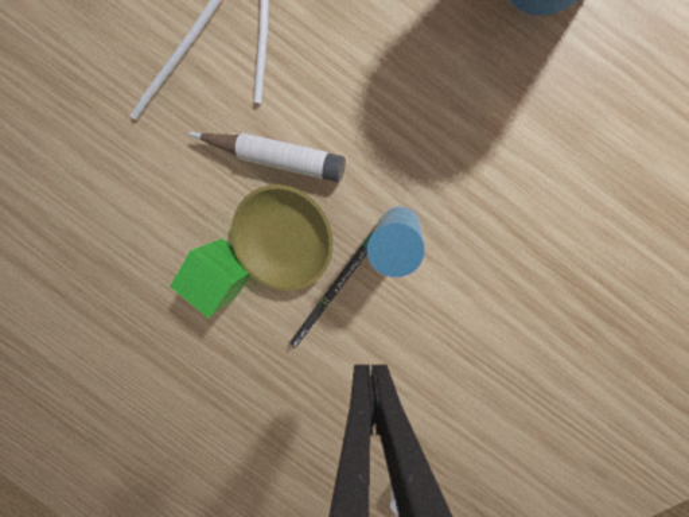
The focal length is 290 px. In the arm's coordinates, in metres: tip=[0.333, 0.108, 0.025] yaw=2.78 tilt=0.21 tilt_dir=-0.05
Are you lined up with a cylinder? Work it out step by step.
Cylinder: at (397, 243)
Spot straight below the gripper: (386, 289)
Error right in the image ≈ 0.009 m
Error up in the image ≈ 0.057 m
Image right, in the arm's axes = (cos(yaw), sin(yaw)) = (cos(2.78), sin(2.78)) = (-0.935, 0.354)
Image up, in the arm's axes = (-sin(yaw), cos(yaw)) = (-0.354, -0.935)
Move = error right * image right + error up * image up = 0.009 * (-0.935, 0.354) + 0.057 * (-0.354, -0.935) = (-0.029, -0.050) m
New position = tip + move = (0.333, 0.108) + (-0.029, -0.050) = (0.304, 0.058) m
Distance to move = sqrt((-0.029)^2 + (-0.050)^2) = 0.058 m
Lined up (within 0.02 m)? 0.058 >= 0.02, so no
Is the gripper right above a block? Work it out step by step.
Block: at (210, 276)
Spot straight below the gripper: (386, 289)
Error right in the image ≈ -0.130 m
Error up in the image ≈ 0.017 m
Image right, in the arm's axes = (cos(yaw), sin(yaw)) = (cos(2.78), sin(2.78)) = (-0.935, 0.354)
Image up, in the arm's axes = (-sin(yaw), cos(yaw)) = (-0.354, -0.935)
Move = error right * image right + error up * image up = -0.130 * (-0.935, 0.354) + 0.017 * (-0.354, -0.935) = (0.116, -0.062) m
New position = tip + move = (0.333, 0.108) + (0.116, -0.062) = (0.449, 0.046) m
Distance to move = sqrt(0.116^2 + (-0.062)^2) = 0.132 m
Lined up (within 0.02 m)? 0.132 >= 0.02, so no
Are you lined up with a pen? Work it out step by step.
Pen: at (331, 292)
Spot straight below the gripper: (386, 289)
Error right in the image ≈ -0.045 m
Error up in the image ≈ -0.003 m
Image right, in the arm's axes = (cos(yaw), sin(yaw)) = (cos(2.78), sin(2.78)) = (-0.935, 0.354)
Image up, in the arm's axes = (-sin(yaw), cos(yaw)) = (-0.354, -0.935)
Move = error right * image right + error up * image up = -0.045 * (-0.935, 0.354) + (-0.003) * (-0.354, -0.935) = (0.043, -0.013) m
New position = tip + move = (0.333, 0.108) + (0.043, -0.013) = (0.376, 0.095) m
Distance to move = sqrt(0.043^2 + (-0.013)^2) = 0.045 m
Lined up (within 0.02 m)? 0.045 >= 0.02, so no
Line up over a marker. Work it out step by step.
Marker: at (279, 155)
Spot straight below the gripper: (386, 289)
Error right in the image ≈ -0.077 m
Error up in the image ≈ 0.104 m
Image right, in the arm's axes = (cos(yaw), sin(yaw)) = (cos(2.78), sin(2.78)) = (-0.935, 0.354)
Image up, in the arm's axes = (-sin(yaw), cos(yaw)) = (-0.354, -0.935)
Move = error right * image right + error up * image up = -0.077 * (-0.935, 0.354) + 0.104 * (-0.354, -0.935) = (0.035, -0.124) m
New position = tip + move = (0.333, 0.108) + (0.035, -0.124) = (0.368, -0.016) m
Distance to move = sqrt(0.035^2 + (-0.124)^2) = 0.129 m
Lined up already (within 0.02 m)? 0.129 >= 0.02, so no
